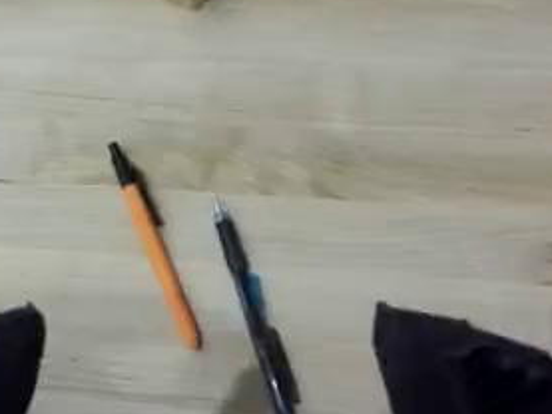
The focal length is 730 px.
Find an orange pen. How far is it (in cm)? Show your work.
Location: (140, 204)
Edge pixels: (113, 141), (199, 347)
Span in the image = √((199 - 113)² + (347 - 141)²) = 223 px
True span ≈ 14.7 cm
Depth = focal length · true span / span in the image = 730 · 14.7 / 223 = 48.1 cm
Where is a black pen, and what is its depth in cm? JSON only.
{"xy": [268, 347], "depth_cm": 43.0}
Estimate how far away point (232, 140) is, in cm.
47.1
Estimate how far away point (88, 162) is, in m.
0.483
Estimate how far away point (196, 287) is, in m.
0.452
